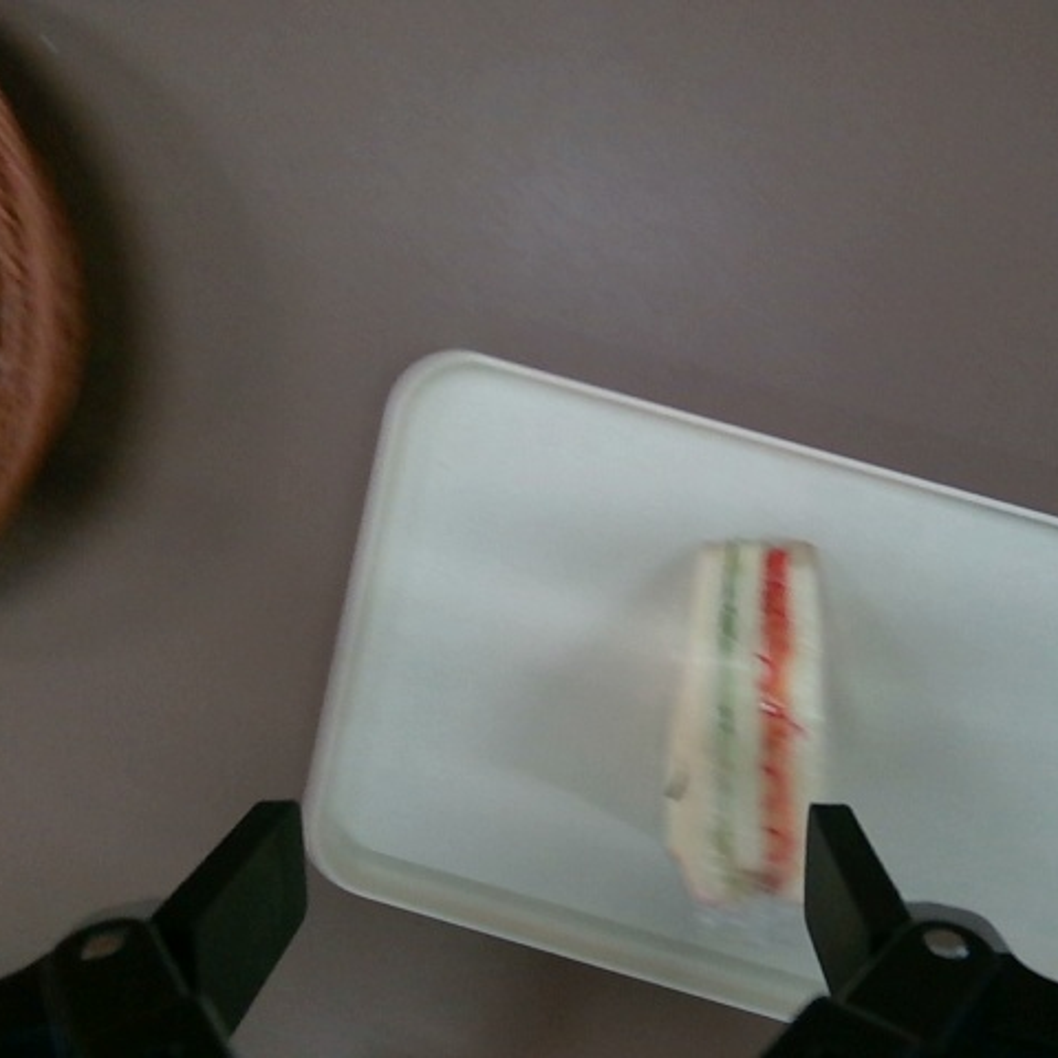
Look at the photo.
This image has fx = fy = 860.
With the wrist camera held in place, toward which side should the sandwich at (x=748, y=719) be moved to centre it horizontally in the image? Left.
To get to the tray at (x=508, y=596) in this view, which way must the sandwich at (x=748, y=719) slide, left or right? Left.
